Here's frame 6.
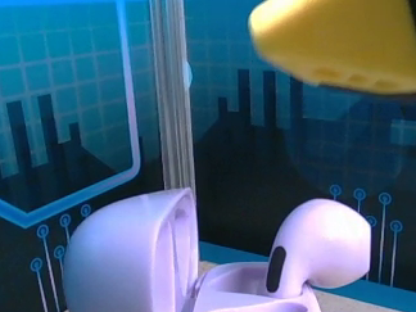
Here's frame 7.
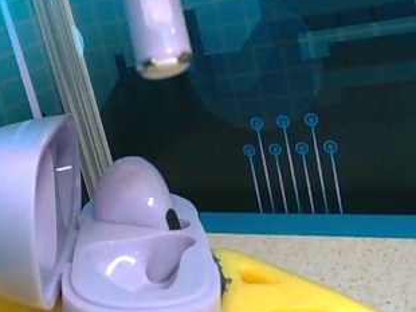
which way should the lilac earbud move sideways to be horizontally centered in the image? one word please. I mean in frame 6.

left

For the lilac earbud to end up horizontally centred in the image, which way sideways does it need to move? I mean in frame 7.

right

